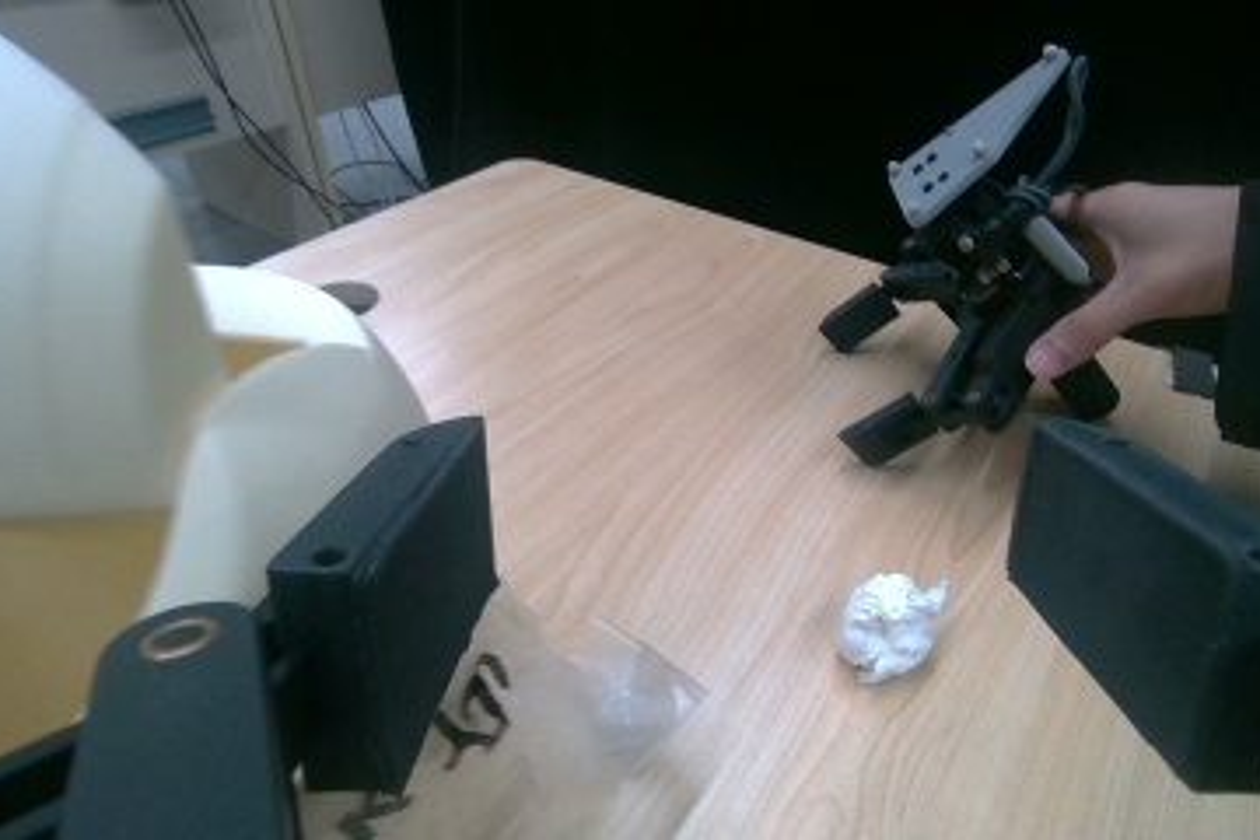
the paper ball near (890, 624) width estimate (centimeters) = 3.2
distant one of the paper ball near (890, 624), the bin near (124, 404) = paper ball
